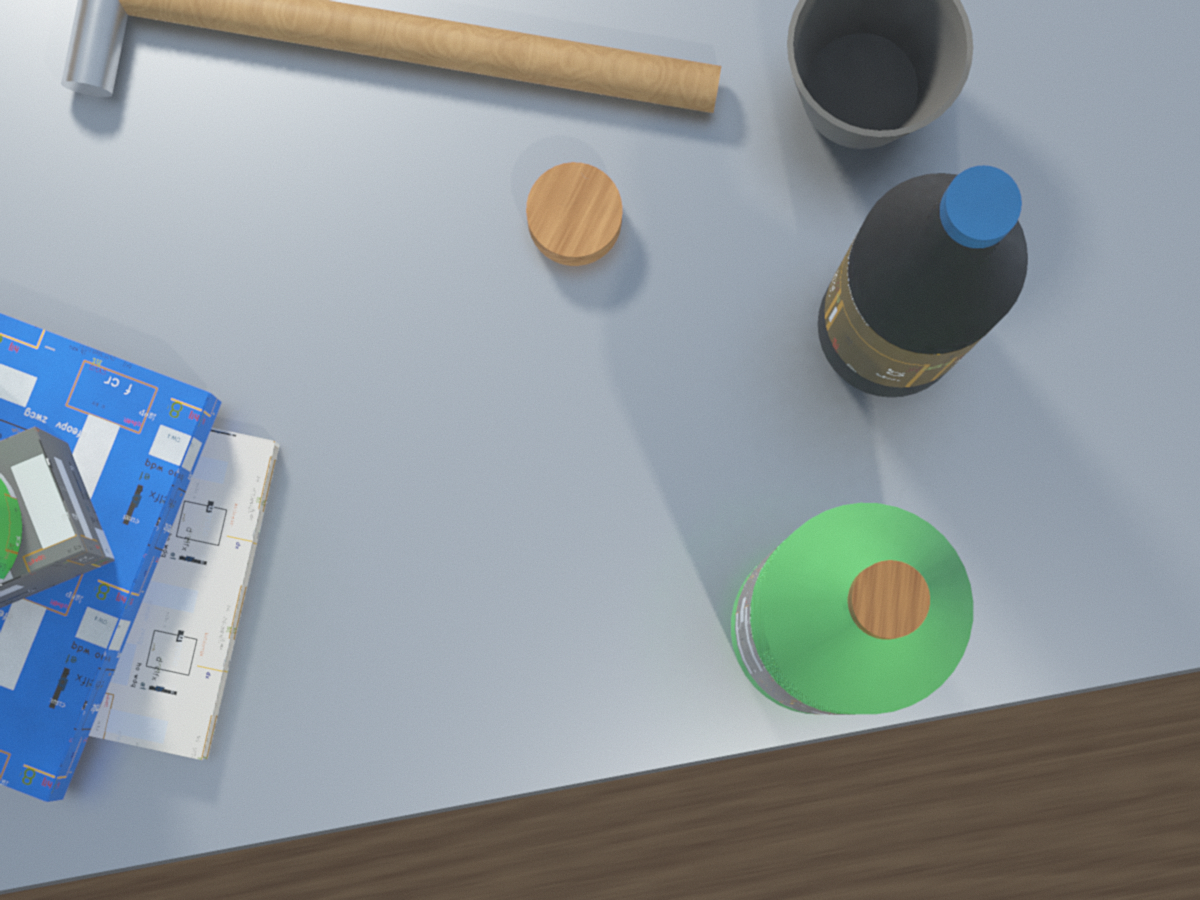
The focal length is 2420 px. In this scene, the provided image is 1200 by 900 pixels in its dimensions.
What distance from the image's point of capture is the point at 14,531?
1.09m

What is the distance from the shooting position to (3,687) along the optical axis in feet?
3.86

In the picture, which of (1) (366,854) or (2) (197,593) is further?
(1) (366,854)

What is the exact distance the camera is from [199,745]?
3.967 ft

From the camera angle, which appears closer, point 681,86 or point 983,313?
point 983,313

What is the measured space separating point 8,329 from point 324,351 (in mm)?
160

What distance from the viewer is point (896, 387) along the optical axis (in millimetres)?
1209

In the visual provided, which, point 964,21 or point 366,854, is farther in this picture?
point 366,854

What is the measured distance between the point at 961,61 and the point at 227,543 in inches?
17.24

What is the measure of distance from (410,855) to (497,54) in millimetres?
836

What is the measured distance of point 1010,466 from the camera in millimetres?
1243

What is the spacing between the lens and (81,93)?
1262 mm

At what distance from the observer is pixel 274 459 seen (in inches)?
48.89

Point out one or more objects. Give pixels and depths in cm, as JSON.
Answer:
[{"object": "cup", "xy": [878, 65], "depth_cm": 126.2}]

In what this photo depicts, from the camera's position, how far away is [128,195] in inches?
49.51

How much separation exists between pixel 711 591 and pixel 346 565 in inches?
7.38

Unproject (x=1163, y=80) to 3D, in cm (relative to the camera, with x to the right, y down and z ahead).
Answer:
(29.5, -19.4, 126.6)

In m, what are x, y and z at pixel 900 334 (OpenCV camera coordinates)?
(0.133, -0.051, 1.069)
